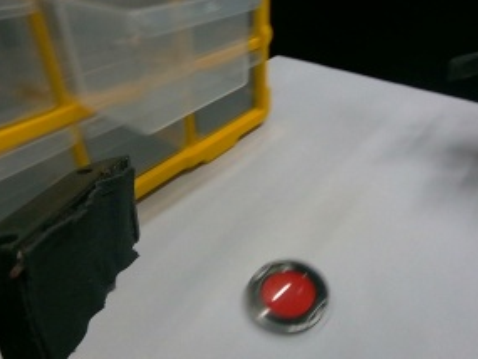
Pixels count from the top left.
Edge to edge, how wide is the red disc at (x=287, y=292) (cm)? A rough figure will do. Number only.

4

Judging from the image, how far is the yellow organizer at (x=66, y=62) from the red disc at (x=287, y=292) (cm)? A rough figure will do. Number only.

23

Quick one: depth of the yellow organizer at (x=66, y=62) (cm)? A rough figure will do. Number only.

25

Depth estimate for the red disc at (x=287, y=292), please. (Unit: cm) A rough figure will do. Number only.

28

